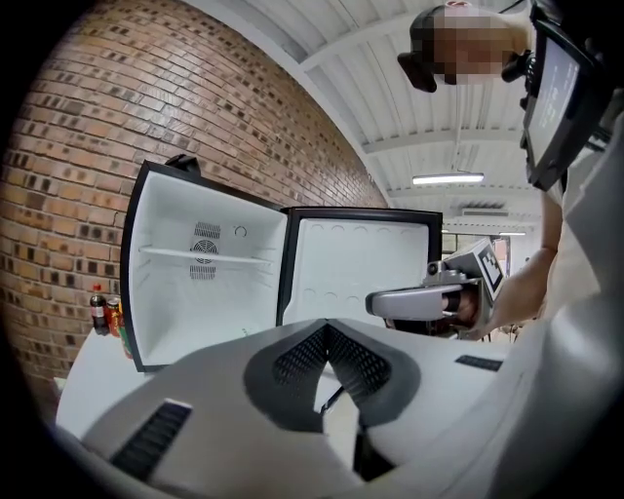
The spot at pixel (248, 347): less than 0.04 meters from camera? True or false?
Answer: false
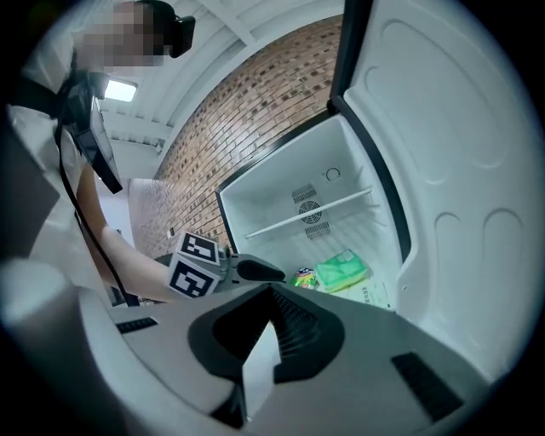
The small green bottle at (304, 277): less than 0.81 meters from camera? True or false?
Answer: true
